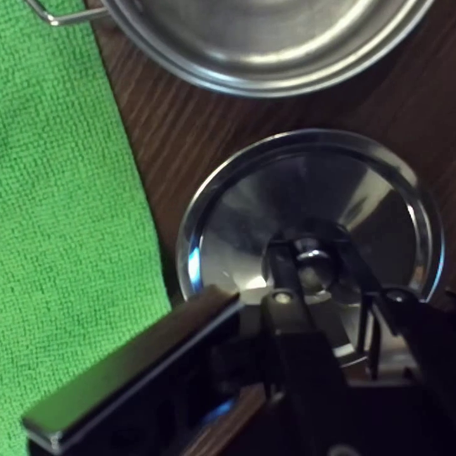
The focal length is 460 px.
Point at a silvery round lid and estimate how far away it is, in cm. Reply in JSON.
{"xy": [323, 175], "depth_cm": 16.5}
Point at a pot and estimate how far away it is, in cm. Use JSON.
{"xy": [249, 48], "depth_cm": 14.8}
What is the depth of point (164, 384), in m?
0.101
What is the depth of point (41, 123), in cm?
16.0
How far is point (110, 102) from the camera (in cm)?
15.9
